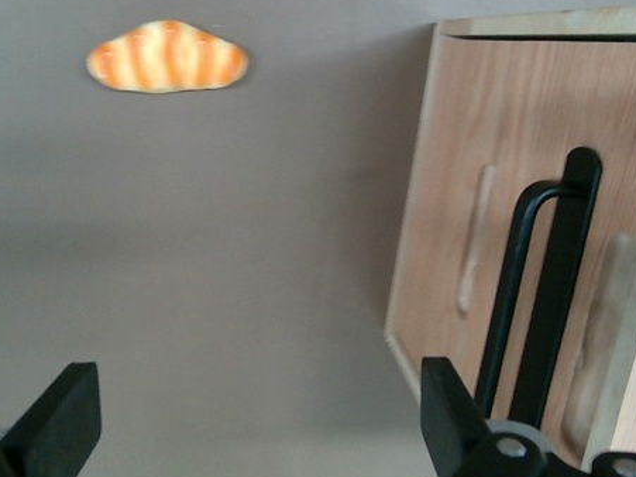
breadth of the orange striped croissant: 6.1 cm
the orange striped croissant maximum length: 13.7 cm
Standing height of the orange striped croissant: 3.6 cm
